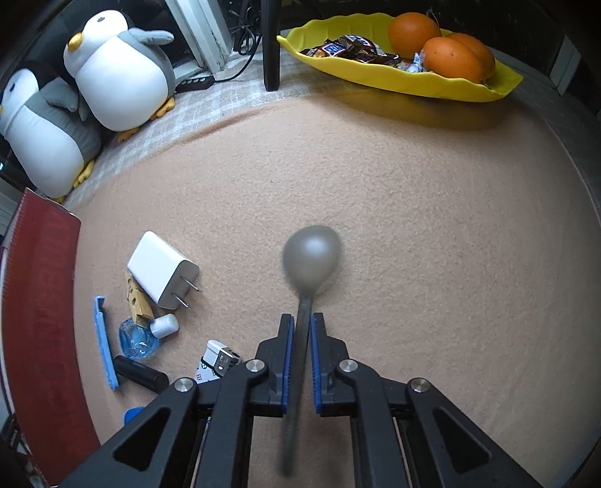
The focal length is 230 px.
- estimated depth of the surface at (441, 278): 4.8 in
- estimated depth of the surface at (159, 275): 4.9 in
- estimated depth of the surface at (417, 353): 4.5 in
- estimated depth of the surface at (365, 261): 5.2 in
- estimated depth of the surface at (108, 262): 6.5 in
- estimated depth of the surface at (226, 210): 6.1 in
